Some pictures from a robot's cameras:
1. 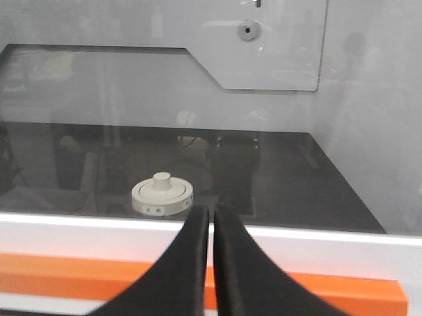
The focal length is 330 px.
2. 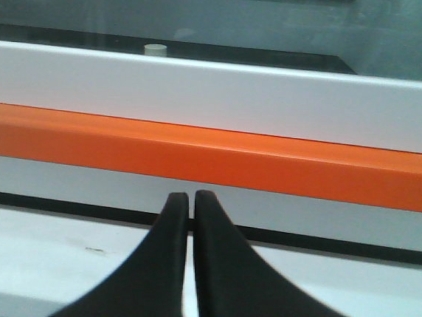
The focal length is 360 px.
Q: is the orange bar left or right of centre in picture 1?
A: Left
